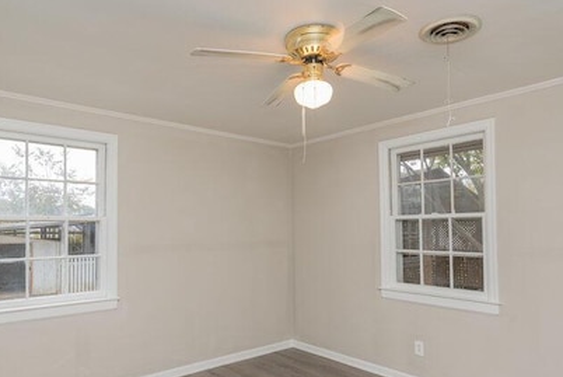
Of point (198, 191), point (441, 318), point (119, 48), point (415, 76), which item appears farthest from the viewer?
point (198, 191)

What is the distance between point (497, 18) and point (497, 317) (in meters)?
2.22

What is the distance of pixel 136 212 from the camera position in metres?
3.91

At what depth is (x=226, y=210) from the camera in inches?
181

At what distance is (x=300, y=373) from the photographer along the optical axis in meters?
4.11

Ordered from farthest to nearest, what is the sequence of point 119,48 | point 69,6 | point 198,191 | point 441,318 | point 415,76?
point 198,191, point 441,318, point 415,76, point 119,48, point 69,6

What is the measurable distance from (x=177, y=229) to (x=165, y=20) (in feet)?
7.73

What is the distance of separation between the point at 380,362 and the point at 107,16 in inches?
145

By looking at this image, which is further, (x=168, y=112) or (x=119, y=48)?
(x=168, y=112)

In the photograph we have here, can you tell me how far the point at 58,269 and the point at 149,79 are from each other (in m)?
1.79

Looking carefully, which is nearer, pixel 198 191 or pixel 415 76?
pixel 415 76

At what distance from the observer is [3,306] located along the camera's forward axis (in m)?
3.16

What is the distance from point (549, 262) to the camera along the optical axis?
3092mm

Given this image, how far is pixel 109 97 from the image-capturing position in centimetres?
343

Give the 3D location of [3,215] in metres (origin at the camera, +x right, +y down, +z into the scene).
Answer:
(-2.14, 0.21, 3.25)

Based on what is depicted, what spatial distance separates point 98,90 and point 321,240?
2.73 meters

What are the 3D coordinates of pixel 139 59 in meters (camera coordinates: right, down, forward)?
(-0.88, -0.78, 2.71)

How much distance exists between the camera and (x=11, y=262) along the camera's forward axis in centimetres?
325

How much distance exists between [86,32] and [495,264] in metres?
3.25

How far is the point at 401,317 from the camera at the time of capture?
156 inches

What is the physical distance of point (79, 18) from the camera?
2220 millimetres

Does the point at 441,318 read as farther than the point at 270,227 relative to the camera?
No

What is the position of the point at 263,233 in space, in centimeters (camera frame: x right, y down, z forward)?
(-21, 53, 491)
